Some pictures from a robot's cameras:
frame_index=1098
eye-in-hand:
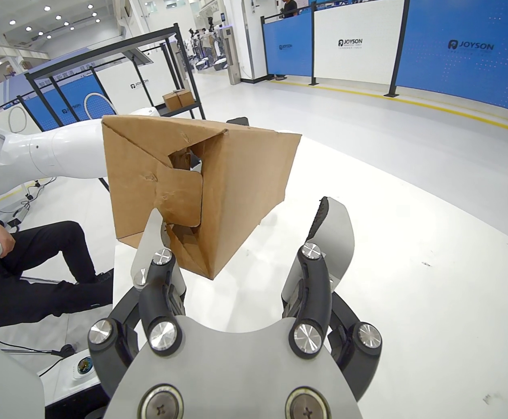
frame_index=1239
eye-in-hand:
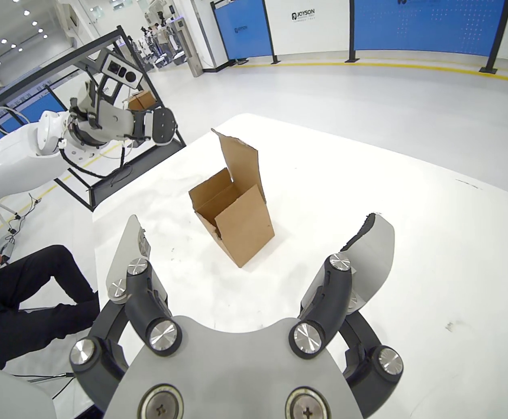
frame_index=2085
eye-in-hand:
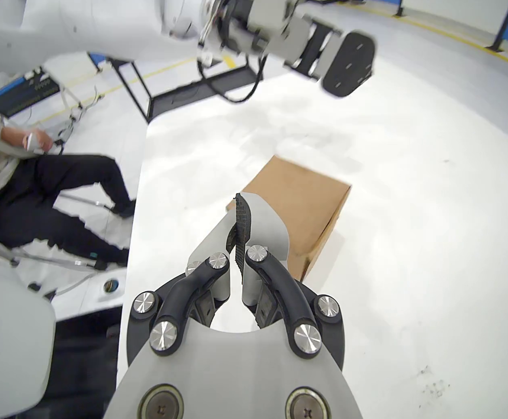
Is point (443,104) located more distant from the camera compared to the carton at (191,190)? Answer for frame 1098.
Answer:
Yes
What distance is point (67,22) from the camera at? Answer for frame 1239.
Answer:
Maybe 2.82m.
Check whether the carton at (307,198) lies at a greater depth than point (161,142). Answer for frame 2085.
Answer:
No
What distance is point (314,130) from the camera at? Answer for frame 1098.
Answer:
Estimated at 1.85m.
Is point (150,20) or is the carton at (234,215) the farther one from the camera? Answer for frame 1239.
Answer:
Point (150,20) is more distant.
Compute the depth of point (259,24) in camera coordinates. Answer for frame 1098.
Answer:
The depth is 2.60m.
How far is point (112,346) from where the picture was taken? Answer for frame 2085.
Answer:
It's about 0.46m away.
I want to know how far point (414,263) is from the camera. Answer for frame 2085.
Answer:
It's about 0.20m away.
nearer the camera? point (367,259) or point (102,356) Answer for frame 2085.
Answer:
Pretty sure it's point (367,259).
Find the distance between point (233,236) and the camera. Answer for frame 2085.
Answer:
I'd say 0.11m.
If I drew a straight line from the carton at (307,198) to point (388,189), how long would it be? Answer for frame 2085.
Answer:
roughly 0.15m
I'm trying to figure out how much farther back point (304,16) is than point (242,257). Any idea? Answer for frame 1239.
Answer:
Point (304,16) is 1.71m farther back.
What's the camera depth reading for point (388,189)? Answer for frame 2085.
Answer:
It's 0.25m away.
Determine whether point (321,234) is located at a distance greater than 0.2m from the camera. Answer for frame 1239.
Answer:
Yes
